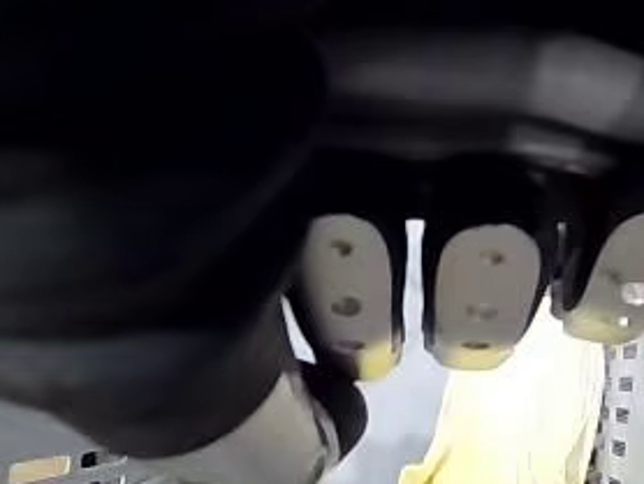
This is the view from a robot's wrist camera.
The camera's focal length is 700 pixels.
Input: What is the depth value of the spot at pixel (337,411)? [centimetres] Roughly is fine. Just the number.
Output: 11
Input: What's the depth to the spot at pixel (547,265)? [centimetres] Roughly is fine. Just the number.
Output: 9
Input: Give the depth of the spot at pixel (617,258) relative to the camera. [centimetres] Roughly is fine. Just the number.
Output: 8
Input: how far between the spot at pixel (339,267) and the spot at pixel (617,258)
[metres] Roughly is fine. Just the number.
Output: 0.03
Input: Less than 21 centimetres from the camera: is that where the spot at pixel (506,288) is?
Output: Yes.
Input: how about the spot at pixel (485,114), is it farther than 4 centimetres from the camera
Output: Yes.
